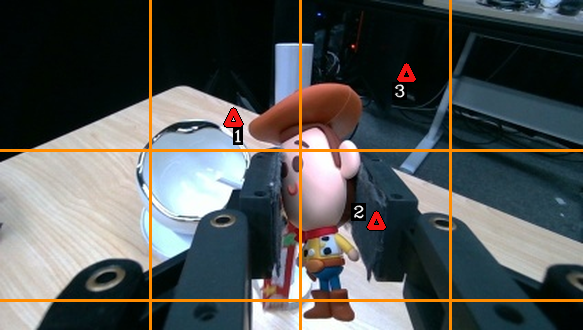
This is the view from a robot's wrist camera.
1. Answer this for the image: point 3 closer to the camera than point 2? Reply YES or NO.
NO
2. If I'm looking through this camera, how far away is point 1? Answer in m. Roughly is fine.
0.59 m
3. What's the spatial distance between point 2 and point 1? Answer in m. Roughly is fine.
0.54 m
